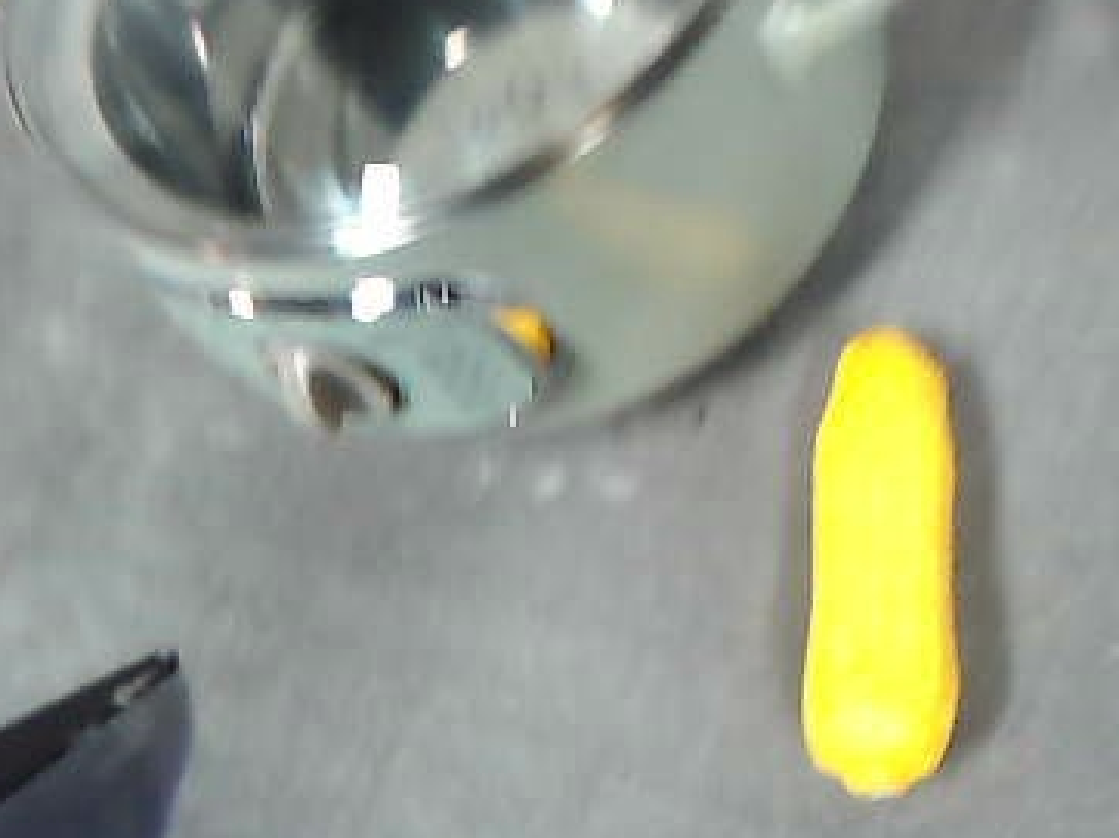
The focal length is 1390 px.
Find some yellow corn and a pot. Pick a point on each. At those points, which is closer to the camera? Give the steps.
Yellow corn: at (882, 675), depth ≈ 35.7 cm
Pot: at (443, 17), depth ≈ 50.2 cm
Comparison: 35.7 < 50.2
Closer to the camera: yellow corn
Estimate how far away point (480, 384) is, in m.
0.383
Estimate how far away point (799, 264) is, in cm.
41.9
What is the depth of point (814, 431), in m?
0.433
